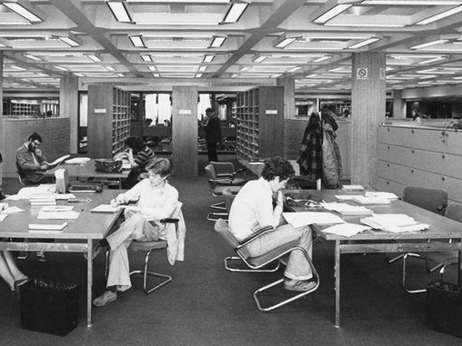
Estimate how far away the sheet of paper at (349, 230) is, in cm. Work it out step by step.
Endpoints: (322, 231), (370, 228)
Actual size ≈ 39.9 cm
Size in the image = √((370 − 322)² + (231 − 228)²) = 48 px
Focal length ≈ 460 px
Distance from the camera = focal length × actual size ÷ size in the image = 460 × 39.9 ÷ 48 = 382.4 cm
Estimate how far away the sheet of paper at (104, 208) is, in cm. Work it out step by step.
Endpoints: (91, 208), (121, 209)
Actual size ≈ 29.1 cm
Size in the image = √((121 − 91)² + (209 − 208)²) = 30 px
Distance from the camera = focal length × actual size ÷ size in the image = 460 × 29.1 ÷ 30 = 446.2 cm
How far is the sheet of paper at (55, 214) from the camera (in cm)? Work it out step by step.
Endpoints: (37, 215), (79, 215)
Actual size ≈ 38.4 cm
Size in the image = 79 − 37 = 42 px
Distance from the camera = focal length × actual size ÷ size in the image = 460 × 38.4 ÷ 42 = 420.6 cm
